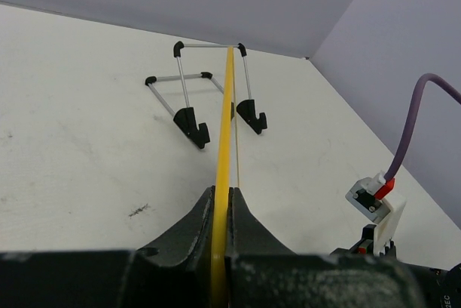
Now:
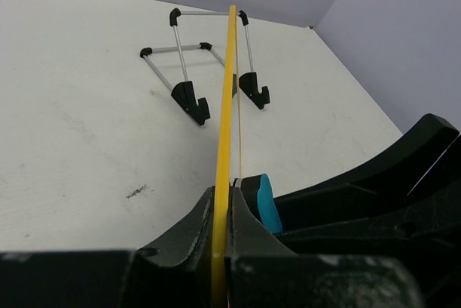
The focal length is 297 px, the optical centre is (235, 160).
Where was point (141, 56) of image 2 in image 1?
[146, 84]
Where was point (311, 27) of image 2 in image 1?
[307, 58]
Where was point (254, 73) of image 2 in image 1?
[252, 100]
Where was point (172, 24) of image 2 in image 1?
[175, 55]
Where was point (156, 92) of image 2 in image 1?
[159, 117]
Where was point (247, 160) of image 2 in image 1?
[245, 183]
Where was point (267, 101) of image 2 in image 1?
[264, 126]
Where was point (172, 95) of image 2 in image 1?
[174, 120]
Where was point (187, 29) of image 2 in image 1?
[189, 60]
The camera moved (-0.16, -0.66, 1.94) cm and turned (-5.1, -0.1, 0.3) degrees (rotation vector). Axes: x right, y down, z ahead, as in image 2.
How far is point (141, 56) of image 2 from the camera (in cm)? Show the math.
In image 1: (146, 84)
Lens distortion: small
Without the rotation = (146, 84) rotated by (5.1, 0.1, -0.3) degrees = (144, 56)
Shift in x = 144 − 141 = 3 px, too small to triangulate
Estimated depth ≈ 47.4 cm
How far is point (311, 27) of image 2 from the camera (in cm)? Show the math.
In image 1: (307, 58)
Lens distortion: small
Without the rotation = (307, 58) rotated by (5.1, 0.1, -0.3) degrees = (310, 27)
Shift in x = 310 − 311 = -1 px, too small to triangulate
Estimated depth ≈ 95.2 cm
